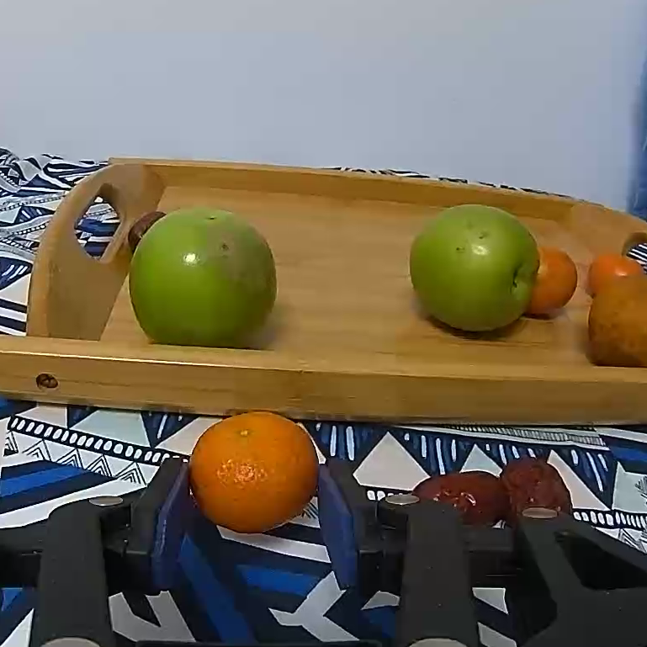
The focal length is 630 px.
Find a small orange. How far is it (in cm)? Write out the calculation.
Location: (253, 464)
Endpoints: (232, 416), (276, 526)
Span in the image = √((276 − 232)² + (526 − 416)²) = 118 px
Actual span ≈ 3.0 cm
Distance from the camera = focal length × actual span ÷ span in the image = 630 × 3.0 ÷ 118 = 16.0 cm
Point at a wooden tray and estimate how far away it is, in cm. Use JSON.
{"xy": [324, 220], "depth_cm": 39.0}
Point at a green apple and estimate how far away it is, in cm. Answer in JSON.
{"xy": [473, 258], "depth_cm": 25.0}
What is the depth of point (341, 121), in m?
0.611
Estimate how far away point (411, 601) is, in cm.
7.2
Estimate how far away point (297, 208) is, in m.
0.404
